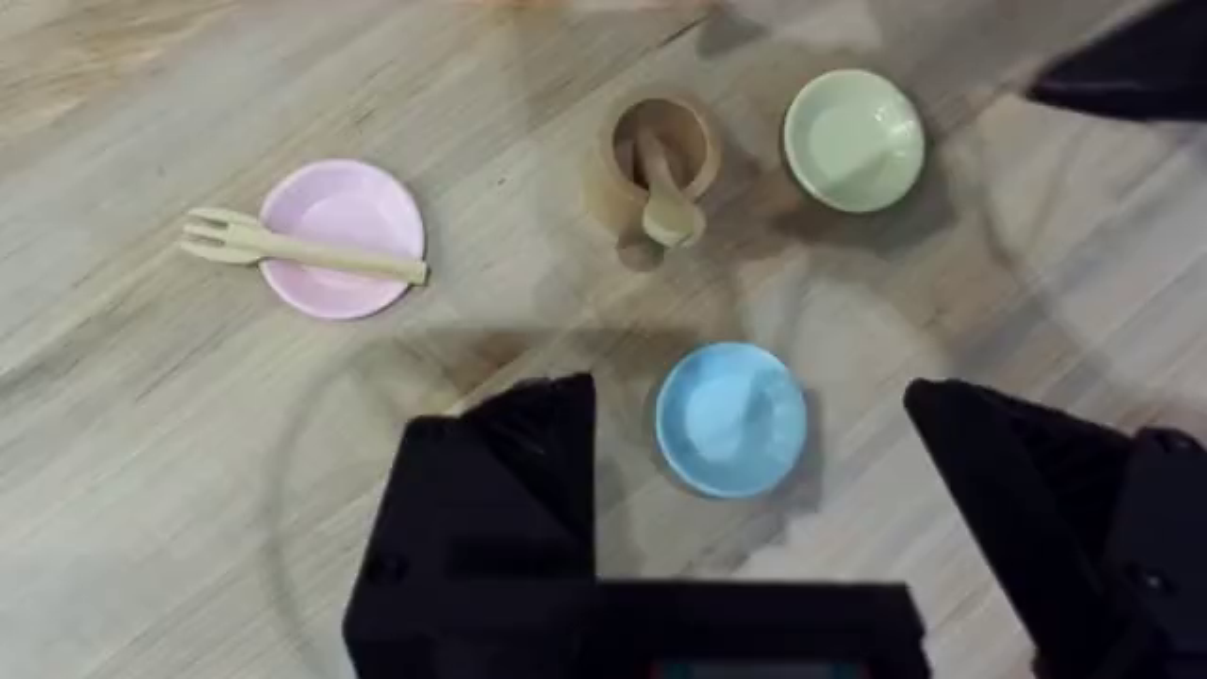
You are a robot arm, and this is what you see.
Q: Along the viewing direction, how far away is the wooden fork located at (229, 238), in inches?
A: It's roughly 13 inches from the lens.
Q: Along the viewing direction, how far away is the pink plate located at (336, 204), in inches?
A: It's roughly 13 inches from the lens.
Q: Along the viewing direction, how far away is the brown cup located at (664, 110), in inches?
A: It's roughly 13 inches from the lens.
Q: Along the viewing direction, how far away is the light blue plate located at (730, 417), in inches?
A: It's roughly 14 inches from the lens.
